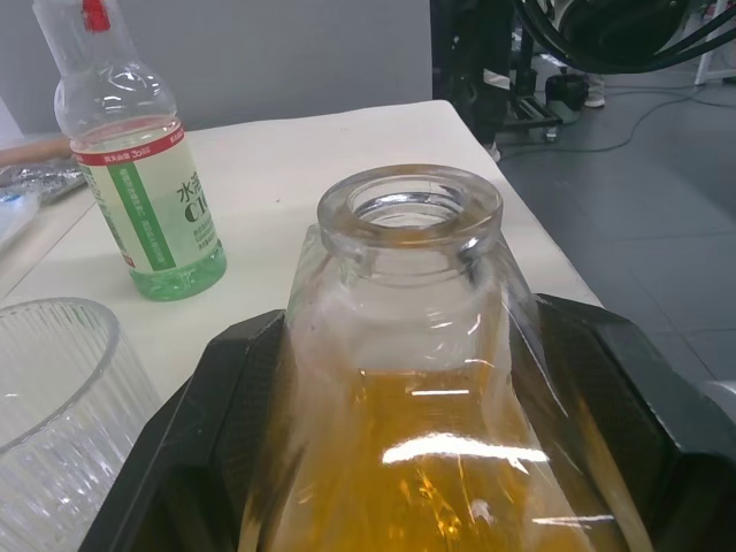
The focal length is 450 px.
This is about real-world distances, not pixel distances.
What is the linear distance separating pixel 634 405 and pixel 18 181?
20.54 inches

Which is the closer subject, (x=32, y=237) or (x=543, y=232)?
(x=543, y=232)

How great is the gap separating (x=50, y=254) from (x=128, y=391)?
1.021 ft

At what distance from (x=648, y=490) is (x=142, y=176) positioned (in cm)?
26.6

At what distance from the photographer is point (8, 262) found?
35.7cm

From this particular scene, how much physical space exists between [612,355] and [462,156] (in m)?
0.401

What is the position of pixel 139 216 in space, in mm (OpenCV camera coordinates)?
(-133, -35, 262)

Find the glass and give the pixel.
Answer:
(45,381)

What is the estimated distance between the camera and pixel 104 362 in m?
0.118

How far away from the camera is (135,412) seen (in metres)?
0.126

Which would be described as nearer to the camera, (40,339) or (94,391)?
(94,391)

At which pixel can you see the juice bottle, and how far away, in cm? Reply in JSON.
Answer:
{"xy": [143, 197], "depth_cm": 25.7}

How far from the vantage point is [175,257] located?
0.279m

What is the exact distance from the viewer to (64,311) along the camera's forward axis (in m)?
0.143

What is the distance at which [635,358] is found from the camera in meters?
0.067

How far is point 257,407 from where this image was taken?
0.071 metres

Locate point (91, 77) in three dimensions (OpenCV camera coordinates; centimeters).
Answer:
(-14.2, -10.2, 22.9)

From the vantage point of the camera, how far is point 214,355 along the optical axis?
0.071m
